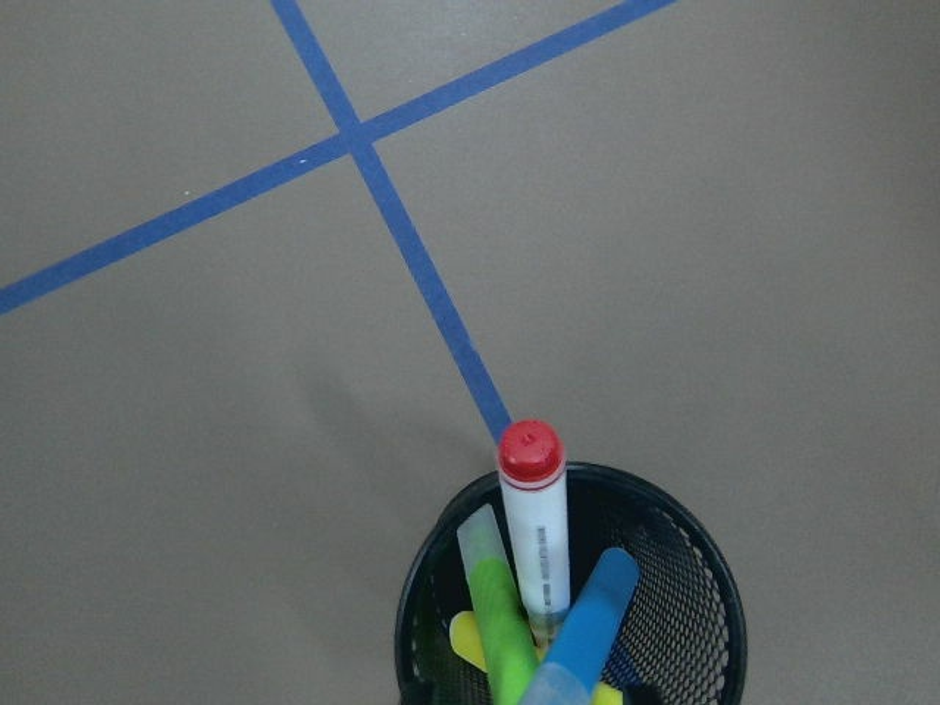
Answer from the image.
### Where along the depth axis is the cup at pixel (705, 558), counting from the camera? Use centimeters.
Approximately 18.0 cm.

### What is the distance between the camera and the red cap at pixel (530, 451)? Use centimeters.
Depth: 14.9 cm.

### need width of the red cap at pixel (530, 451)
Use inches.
About 0.6 in, judging by the image.

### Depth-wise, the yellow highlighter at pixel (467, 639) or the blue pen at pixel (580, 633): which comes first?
Should be the blue pen.

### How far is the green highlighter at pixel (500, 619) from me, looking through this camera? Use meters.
I'd estimate 0.202 m.

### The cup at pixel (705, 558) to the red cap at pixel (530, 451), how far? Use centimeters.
About 6.7 cm, straight-line.

